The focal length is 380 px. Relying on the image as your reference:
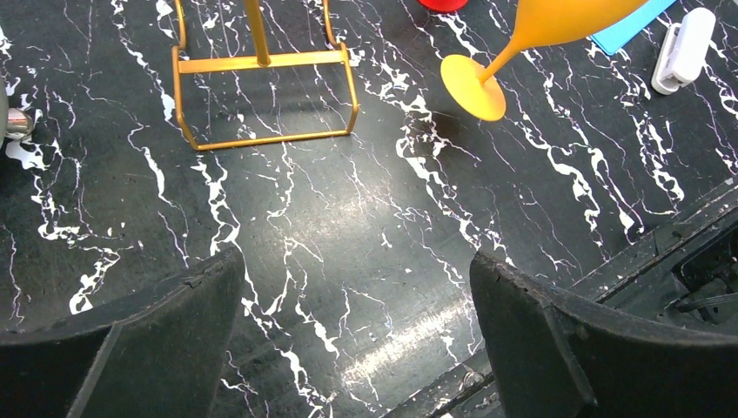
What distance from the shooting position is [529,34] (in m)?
0.274

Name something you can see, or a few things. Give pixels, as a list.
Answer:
- wine glass rack (261,62)

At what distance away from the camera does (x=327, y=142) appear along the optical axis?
37.4 cm

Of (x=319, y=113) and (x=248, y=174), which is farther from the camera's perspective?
(x=319, y=113)

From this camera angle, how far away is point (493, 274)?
12.2cm

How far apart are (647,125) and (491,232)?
24.8 centimetres

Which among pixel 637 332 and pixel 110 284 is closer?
pixel 637 332

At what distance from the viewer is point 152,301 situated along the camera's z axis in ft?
0.297

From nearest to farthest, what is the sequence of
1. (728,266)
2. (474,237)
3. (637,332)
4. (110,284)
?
(637,332) < (110,284) < (474,237) < (728,266)

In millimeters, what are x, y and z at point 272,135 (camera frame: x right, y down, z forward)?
(-87, -75, 367)

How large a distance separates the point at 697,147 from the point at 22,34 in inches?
28.81

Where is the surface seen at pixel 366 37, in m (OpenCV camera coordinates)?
(0.005, -0.190, 0.408)

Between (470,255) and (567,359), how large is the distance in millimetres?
298

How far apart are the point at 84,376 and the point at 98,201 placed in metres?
0.326

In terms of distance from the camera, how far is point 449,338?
349mm

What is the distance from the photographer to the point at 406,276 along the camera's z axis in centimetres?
35.5

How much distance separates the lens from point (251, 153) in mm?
359

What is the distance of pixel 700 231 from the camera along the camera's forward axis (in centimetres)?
41.8
